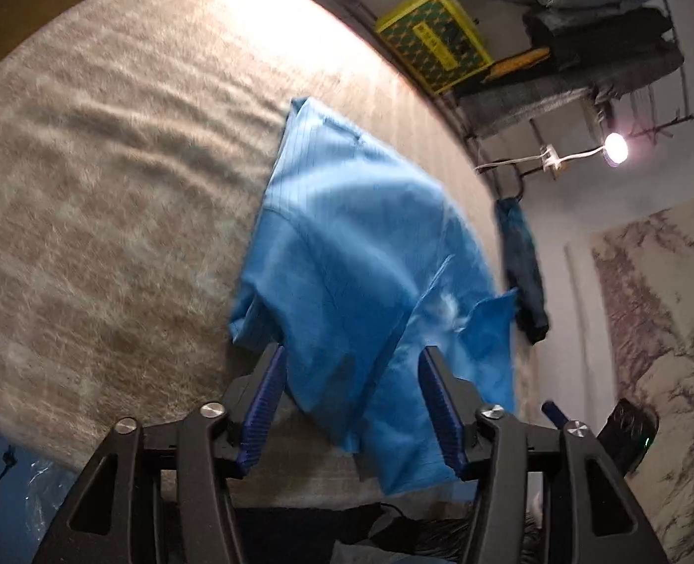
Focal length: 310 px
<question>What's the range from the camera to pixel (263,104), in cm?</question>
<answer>I'd say 26 cm.</answer>
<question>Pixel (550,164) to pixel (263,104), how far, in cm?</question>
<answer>Looks like 126 cm.</answer>
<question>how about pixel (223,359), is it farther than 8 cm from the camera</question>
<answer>yep</answer>
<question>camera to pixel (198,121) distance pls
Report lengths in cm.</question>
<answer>Roughly 20 cm from the viewpoint.</answer>
